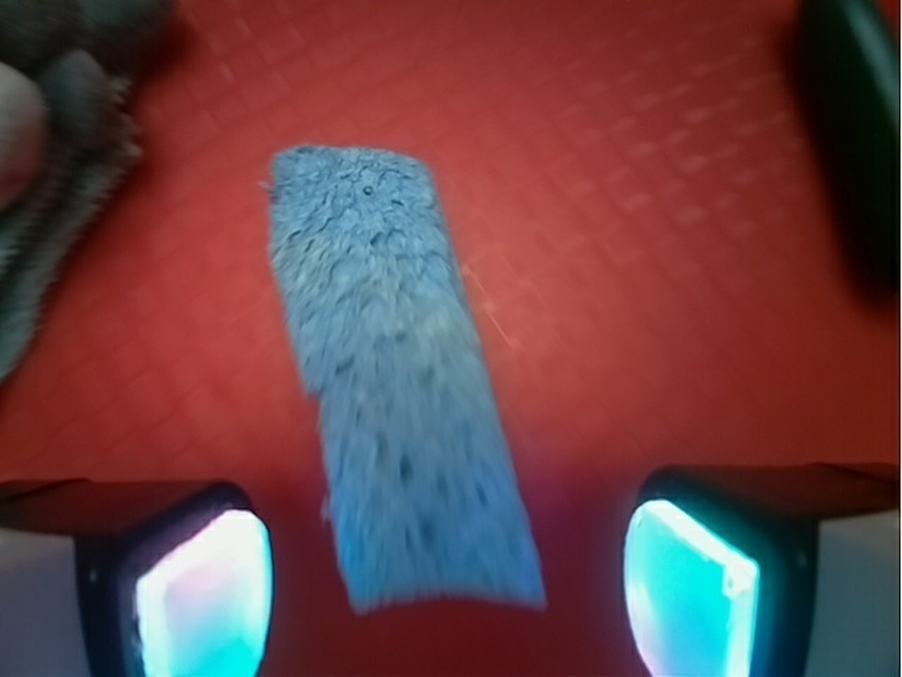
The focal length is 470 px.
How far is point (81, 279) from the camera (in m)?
0.09
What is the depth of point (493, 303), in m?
0.09
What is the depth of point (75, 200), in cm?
7.8
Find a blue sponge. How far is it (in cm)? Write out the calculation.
Position in the image: (398, 452)
Edge pixels: (347, 148), (446, 594)
Size in pixels = √((446 − 347)² + (594 − 148)²) = 457 px
True size ≈ 6.7 cm
Distance from the camera = focal length × true size / size in pixels = 470 × 6.7 / 457 = 6.9 cm
